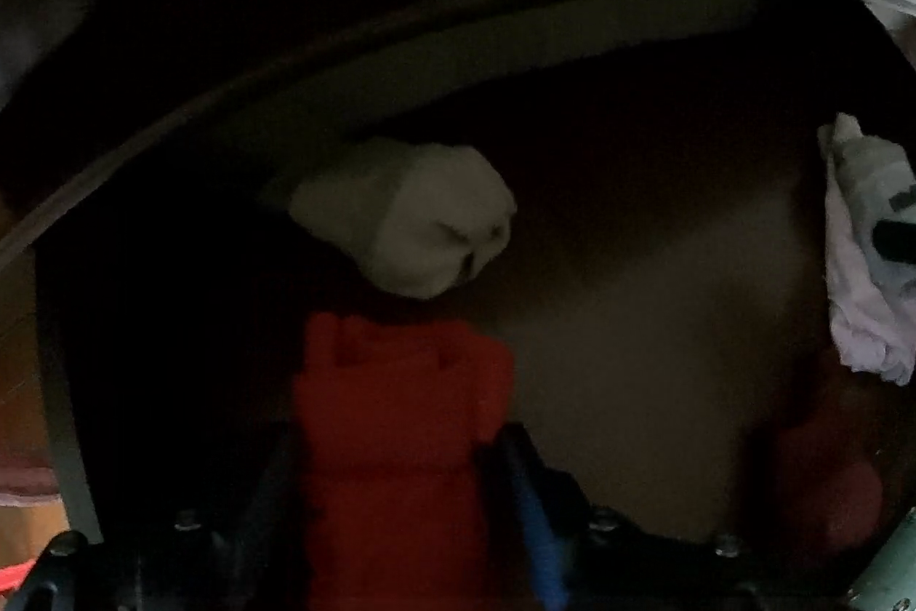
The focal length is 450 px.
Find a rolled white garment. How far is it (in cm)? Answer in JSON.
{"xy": [408, 216], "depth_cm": 13.2}
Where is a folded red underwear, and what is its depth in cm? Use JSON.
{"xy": [400, 448], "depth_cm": 11.2}
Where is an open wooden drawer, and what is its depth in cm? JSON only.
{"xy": [640, 289], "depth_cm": 15.6}
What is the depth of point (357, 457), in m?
0.112
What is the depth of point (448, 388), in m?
0.118
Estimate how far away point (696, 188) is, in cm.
16.3
